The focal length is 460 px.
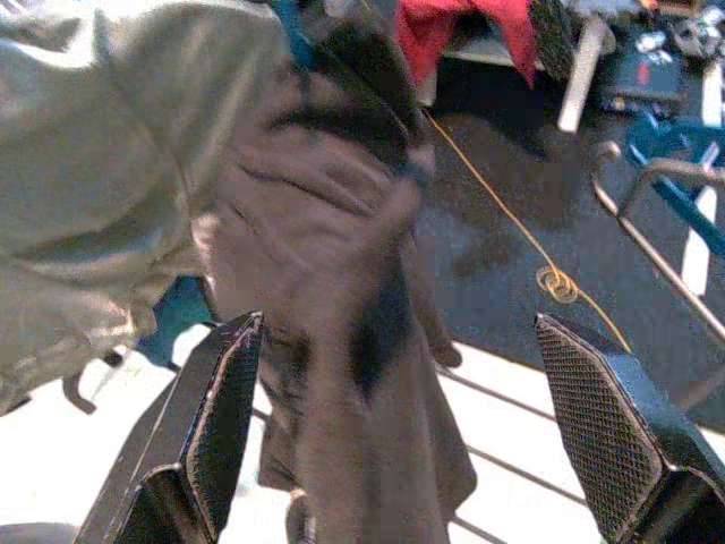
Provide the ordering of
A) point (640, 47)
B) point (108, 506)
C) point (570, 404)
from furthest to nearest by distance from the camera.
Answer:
point (640, 47) > point (570, 404) > point (108, 506)

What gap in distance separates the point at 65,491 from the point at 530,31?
1.321 metres

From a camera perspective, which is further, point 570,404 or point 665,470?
point 570,404

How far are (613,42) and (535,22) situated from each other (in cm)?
32.1

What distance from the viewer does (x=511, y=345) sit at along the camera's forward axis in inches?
37.23

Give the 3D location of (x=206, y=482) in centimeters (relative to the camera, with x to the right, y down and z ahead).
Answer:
(-2.5, 3.5, 7.4)

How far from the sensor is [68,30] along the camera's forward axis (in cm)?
24.8

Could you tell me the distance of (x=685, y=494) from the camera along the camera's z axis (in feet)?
0.222

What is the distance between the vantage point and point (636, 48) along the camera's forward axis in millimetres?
1289

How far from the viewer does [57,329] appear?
32.3cm

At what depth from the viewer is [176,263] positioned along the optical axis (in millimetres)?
362

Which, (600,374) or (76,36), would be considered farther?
(76,36)

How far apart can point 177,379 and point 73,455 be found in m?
1.079

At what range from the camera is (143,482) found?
6.6 cm

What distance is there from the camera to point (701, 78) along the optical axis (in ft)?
4.119

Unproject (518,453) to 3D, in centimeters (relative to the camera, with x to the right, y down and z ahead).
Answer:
(29.1, 35.1, 85.2)

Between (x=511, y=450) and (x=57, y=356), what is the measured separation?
0.776m

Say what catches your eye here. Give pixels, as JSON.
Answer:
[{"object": "garment", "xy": [340, 295]}]
